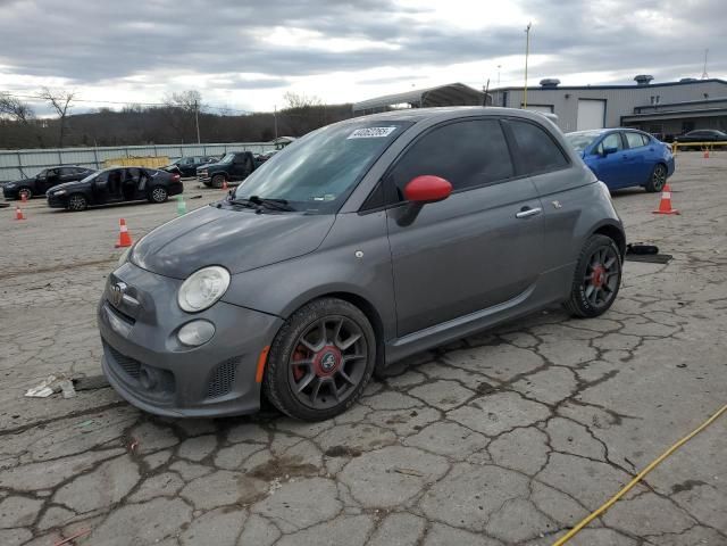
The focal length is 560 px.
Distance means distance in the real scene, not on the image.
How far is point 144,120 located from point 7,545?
72752 mm

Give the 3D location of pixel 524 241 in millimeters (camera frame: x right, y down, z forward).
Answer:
(1129, -219, 3934)

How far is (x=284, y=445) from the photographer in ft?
9.63

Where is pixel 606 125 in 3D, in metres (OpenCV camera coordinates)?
(24.63, -14.94, 56.84)

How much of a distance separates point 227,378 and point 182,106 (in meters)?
77.7

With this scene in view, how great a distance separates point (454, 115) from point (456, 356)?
5.51 feet

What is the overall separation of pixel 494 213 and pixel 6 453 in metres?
3.22

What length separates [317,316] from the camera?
2.98 meters

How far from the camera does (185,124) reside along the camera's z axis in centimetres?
7312

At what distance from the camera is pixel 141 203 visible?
20.0m

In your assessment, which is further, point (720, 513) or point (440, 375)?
point (440, 375)

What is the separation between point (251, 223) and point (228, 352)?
81 cm

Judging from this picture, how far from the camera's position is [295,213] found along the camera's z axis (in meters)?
3.31

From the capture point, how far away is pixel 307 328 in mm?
2959

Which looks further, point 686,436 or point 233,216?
point 233,216

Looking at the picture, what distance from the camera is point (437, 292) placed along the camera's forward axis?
3508 mm

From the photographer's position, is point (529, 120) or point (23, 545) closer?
point (23, 545)

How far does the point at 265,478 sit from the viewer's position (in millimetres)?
2662

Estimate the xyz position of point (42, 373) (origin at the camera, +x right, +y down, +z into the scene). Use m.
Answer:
(-2.32, 0.73, 4.05)

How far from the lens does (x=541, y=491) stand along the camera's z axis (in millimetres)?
2479

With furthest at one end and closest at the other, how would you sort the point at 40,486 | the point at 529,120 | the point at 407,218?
the point at 529,120
the point at 407,218
the point at 40,486

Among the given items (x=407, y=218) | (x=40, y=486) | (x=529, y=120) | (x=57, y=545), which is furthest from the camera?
(x=529, y=120)

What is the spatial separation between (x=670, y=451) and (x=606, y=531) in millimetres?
769
